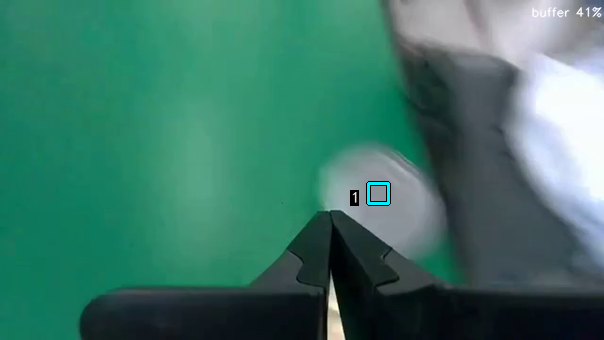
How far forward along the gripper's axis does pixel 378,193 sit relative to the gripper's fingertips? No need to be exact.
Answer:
7 in
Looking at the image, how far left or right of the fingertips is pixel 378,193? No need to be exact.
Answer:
right: 2 in
